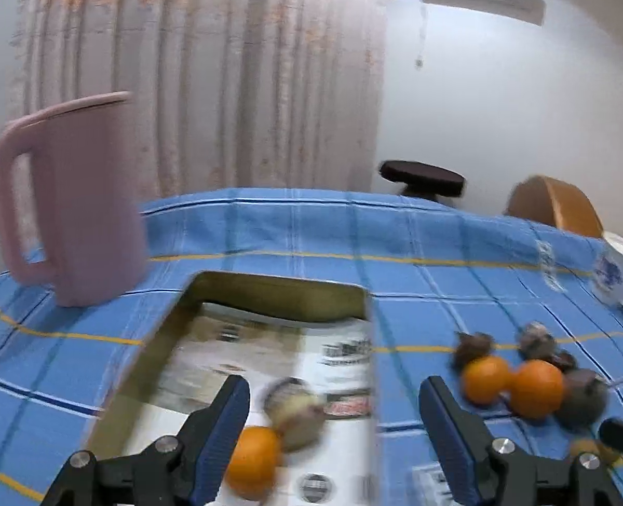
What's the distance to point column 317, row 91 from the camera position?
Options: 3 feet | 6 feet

6 feet

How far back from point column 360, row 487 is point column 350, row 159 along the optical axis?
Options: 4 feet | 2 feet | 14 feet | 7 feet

7 feet

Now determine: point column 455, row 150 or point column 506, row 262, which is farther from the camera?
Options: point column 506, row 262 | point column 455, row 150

point column 455, row 150

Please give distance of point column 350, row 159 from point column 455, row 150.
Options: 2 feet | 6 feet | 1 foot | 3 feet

3 feet

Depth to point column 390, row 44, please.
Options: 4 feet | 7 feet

7 feet

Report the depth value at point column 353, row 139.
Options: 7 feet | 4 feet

7 feet

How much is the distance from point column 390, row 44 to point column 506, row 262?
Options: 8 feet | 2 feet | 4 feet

8 feet

